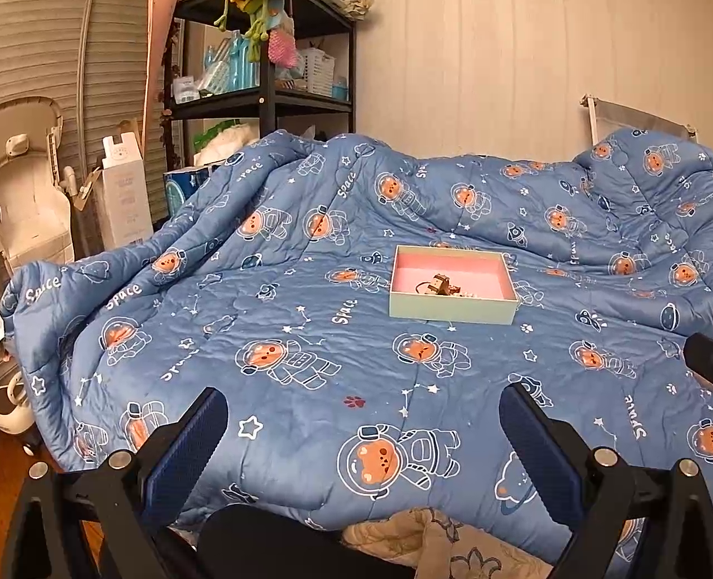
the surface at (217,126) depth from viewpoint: 169.6 cm.
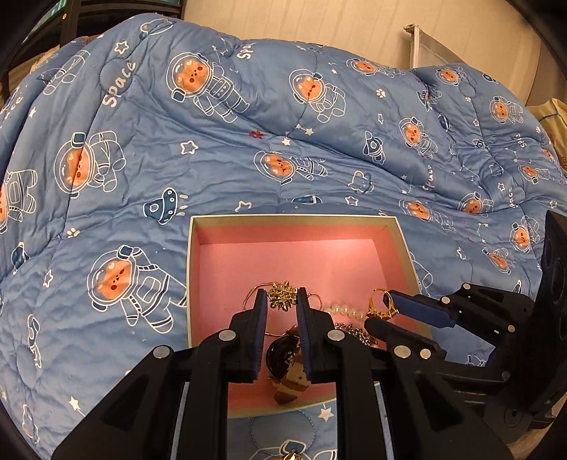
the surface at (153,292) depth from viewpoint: 17.2 cm.
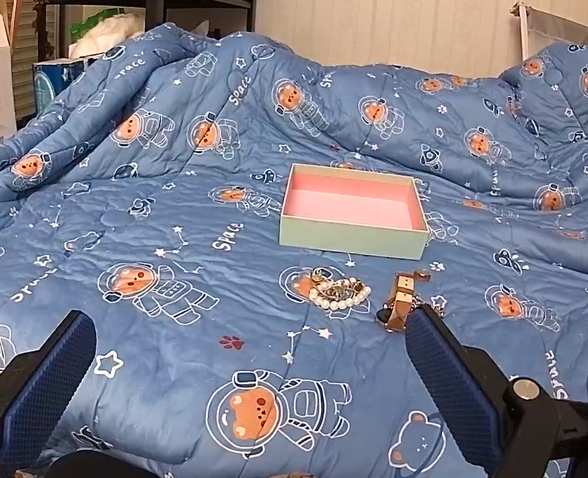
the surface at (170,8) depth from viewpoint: 152.1 cm.
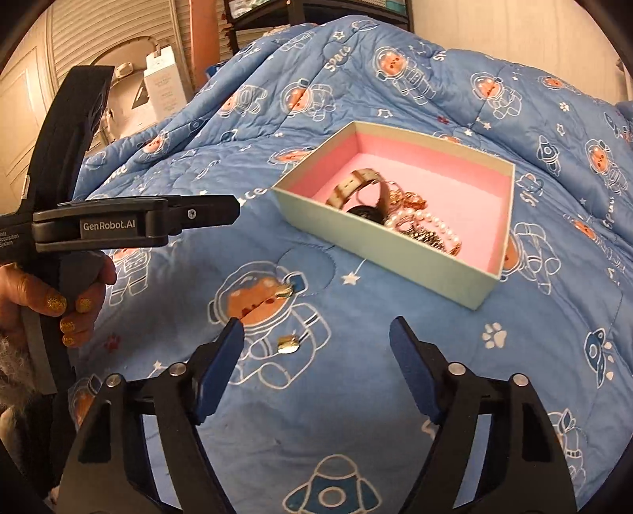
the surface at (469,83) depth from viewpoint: 28.7 cm.
